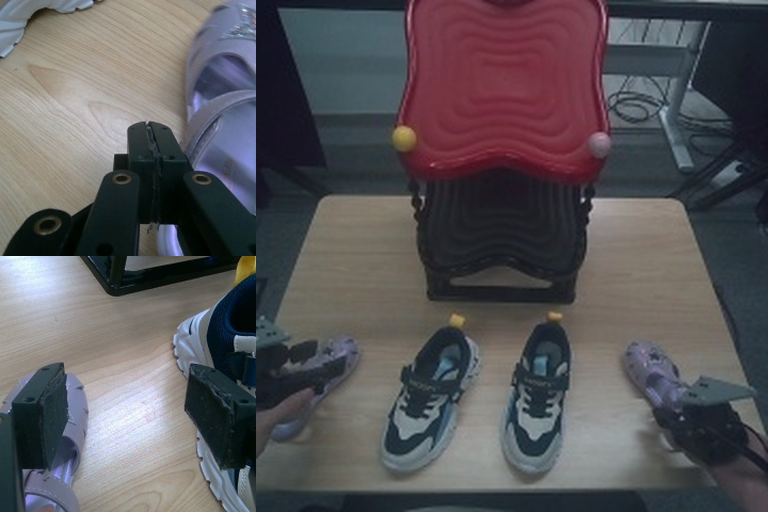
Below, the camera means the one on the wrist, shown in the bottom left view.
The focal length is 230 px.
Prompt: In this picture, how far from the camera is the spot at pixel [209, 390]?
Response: 92 mm

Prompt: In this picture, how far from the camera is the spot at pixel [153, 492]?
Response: 187 mm

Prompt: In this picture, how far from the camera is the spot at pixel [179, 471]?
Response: 201 mm

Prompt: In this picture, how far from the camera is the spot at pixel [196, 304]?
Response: 327 mm

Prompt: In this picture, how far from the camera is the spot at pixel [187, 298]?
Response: 330 mm

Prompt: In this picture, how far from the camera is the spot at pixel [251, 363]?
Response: 160 mm

